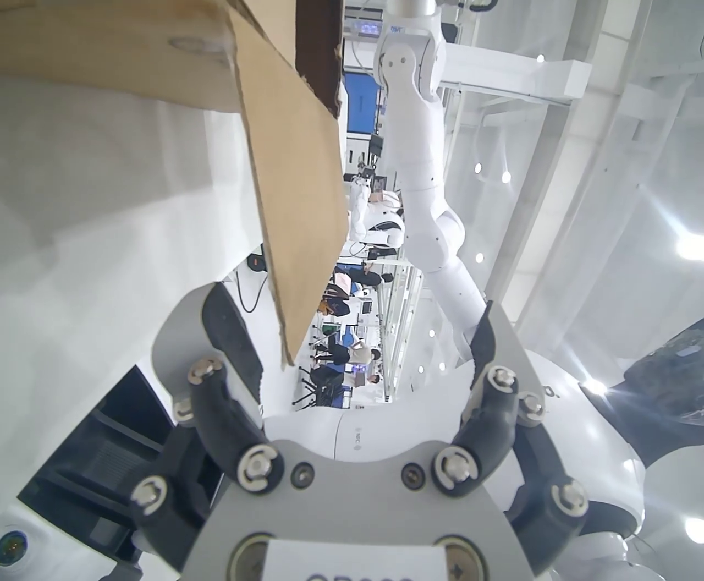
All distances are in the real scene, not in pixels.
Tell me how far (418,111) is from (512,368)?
0.424 metres

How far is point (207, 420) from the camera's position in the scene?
0.220 feet

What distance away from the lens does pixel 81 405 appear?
0.187 m

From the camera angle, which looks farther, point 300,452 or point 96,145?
point 96,145

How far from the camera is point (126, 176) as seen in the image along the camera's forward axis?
0.218 meters

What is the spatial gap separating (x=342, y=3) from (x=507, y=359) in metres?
0.374

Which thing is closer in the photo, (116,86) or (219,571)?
(219,571)

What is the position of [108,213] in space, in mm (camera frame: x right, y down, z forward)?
(-203, -62, 201)

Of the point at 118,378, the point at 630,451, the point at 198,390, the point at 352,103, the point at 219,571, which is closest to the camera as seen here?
the point at 219,571

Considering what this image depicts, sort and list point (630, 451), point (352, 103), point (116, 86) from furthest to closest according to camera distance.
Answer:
point (352, 103) > point (630, 451) > point (116, 86)

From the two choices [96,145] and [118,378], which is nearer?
[96,145]

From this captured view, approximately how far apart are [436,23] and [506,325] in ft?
1.458

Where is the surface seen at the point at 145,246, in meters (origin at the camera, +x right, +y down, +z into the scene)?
(-0.208, -0.042, 0.247)

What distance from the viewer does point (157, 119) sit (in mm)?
250

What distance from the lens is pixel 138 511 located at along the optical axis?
0.058m

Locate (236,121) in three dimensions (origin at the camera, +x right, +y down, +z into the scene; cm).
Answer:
(-19.6, -27.2, 41.0)

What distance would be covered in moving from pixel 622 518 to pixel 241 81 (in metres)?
0.521

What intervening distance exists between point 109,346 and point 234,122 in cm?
36.5

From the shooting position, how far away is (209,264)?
367mm

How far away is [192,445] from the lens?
0.246ft

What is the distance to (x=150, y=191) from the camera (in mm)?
251

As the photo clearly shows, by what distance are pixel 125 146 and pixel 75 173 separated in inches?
2.60

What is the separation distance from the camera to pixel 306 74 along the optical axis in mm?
289
